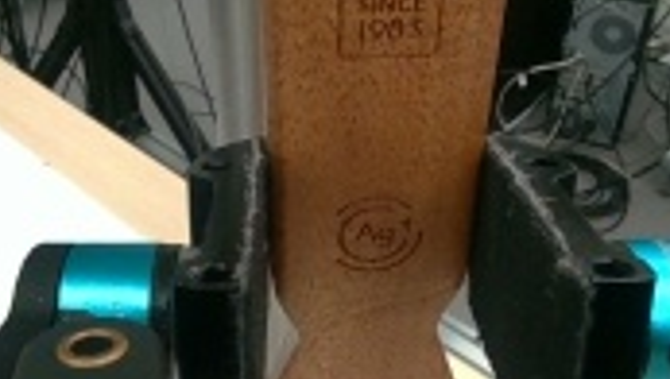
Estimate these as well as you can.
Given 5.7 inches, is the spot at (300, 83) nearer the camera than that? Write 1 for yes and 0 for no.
1
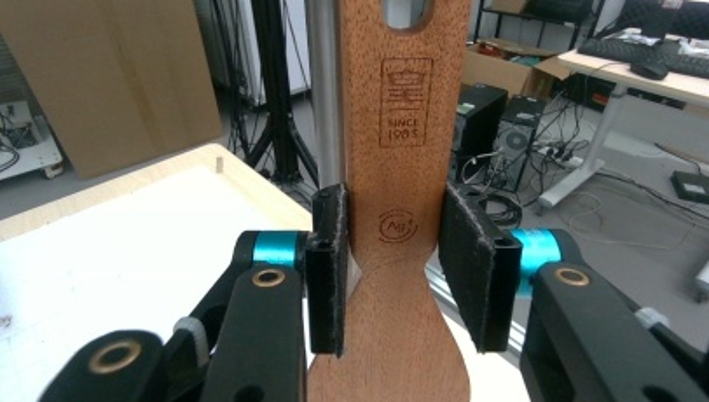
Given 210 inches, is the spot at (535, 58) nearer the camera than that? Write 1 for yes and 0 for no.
1
